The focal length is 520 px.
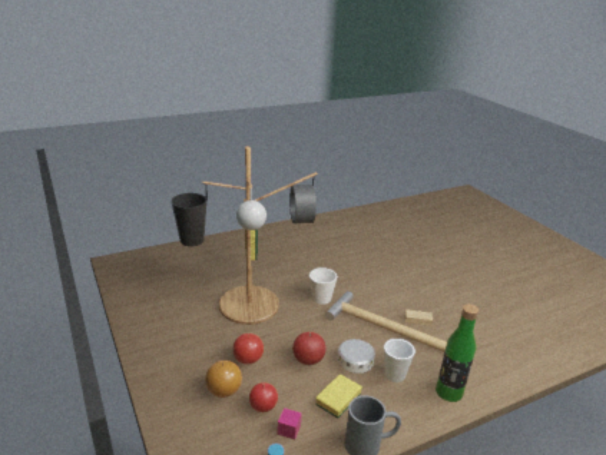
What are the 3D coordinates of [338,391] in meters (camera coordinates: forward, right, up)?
(1.101, 0.077, -0.351)

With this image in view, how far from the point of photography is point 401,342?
46.27 inches

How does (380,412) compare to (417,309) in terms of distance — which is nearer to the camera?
(380,412)

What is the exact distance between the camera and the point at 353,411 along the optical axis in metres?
1.00

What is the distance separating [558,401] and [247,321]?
152.7 cm

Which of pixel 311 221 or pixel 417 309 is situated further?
pixel 417 309

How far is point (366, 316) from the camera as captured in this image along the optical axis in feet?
4.39

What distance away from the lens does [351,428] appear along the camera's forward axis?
0.96 meters

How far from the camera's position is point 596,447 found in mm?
1940

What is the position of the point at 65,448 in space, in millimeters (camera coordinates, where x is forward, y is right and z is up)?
(1826, -846, -790)

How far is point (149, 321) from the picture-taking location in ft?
4.31

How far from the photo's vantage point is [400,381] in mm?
1166

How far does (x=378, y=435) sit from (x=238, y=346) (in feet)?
1.22

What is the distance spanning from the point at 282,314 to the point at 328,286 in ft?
0.46

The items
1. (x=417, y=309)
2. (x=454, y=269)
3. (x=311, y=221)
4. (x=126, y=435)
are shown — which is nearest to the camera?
(x=311, y=221)

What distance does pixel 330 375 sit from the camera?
1.18 m

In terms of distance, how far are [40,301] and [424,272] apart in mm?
1952
